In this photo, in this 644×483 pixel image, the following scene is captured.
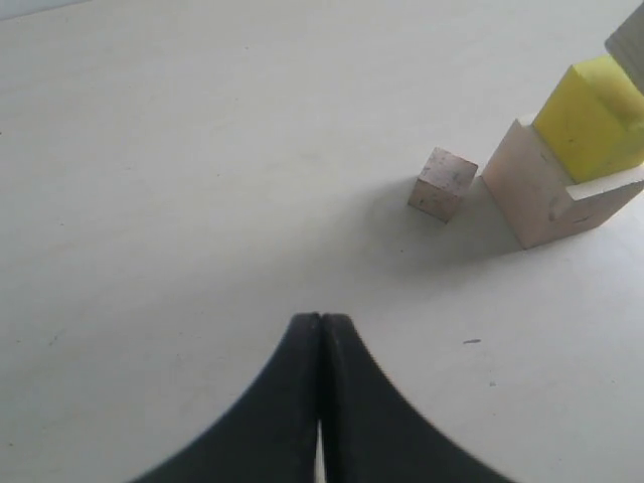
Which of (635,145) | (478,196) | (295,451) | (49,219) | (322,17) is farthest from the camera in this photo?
(322,17)

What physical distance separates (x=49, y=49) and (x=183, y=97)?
14.7cm

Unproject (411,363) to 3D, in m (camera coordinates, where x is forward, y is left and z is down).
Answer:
(0.367, -0.067, 0.107)

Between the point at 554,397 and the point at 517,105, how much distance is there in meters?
0.28

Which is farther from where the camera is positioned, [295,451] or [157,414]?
[157,414]

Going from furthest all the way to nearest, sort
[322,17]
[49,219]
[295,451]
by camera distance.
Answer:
1. [322,17]
2. [49,219]
3. [295,451]

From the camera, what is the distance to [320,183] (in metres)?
0.44

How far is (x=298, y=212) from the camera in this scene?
0.42 metres

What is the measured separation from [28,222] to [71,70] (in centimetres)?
16.8

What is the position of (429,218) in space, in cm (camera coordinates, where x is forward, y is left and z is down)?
(42.9, -9.5, 0.0)

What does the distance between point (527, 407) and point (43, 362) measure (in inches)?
13.58

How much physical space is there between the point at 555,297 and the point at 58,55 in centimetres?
50.9

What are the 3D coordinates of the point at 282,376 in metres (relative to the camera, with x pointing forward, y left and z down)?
(0.087, 0.007, 0.027)

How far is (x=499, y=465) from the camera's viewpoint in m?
0.34

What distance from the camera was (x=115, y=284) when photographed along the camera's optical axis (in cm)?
38.3

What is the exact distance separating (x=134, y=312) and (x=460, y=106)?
35.5 cm

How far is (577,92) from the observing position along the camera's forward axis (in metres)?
0.33

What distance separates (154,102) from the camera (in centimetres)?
47.3

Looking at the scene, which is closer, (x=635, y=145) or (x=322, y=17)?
(x=635, y=145)

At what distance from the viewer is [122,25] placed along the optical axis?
52.0 cm

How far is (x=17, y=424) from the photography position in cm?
33.2

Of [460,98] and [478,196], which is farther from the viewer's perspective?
[460,98]

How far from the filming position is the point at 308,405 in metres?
0.08
